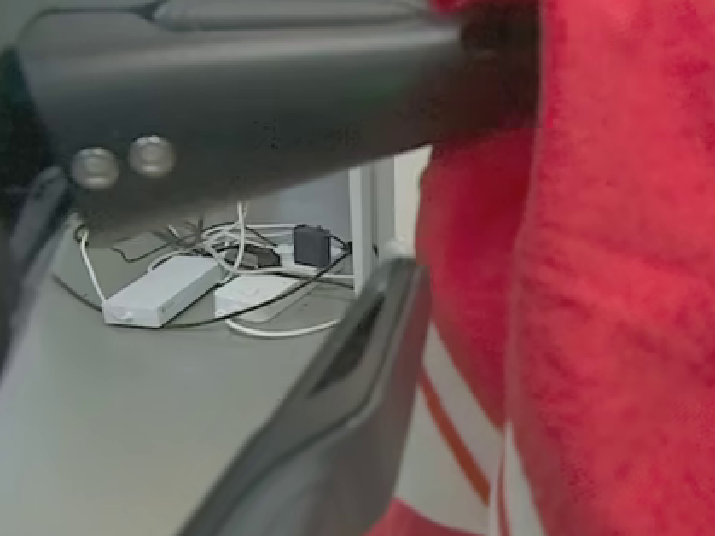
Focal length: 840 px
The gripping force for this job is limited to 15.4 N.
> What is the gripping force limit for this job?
The gripping force limit is 15.4 N.
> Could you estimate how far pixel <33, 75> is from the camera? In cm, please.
9.3 centimeters.
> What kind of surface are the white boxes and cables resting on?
A plain grey surface
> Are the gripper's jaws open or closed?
The gripper's jaws are open.
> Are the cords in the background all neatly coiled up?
No, they lie in a loose tangle.
